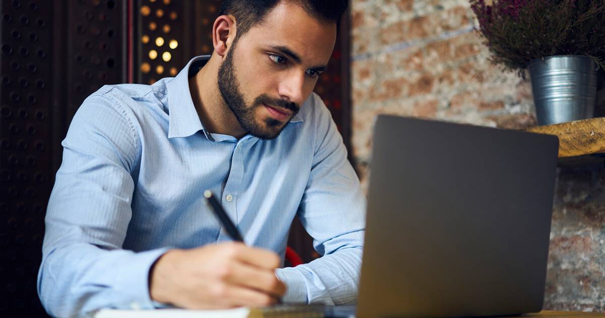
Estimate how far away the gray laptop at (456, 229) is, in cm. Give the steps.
Edges: (451, 122), (451, 317)
Actual span ≈ 26.5 cm
Span in the image = 317 - 122 = 195 px
Focal length ≈ 600 px
Distance from the camera = focal length * actual span / span in the image = 600 * 26.5 / 195 = 81.5 cm
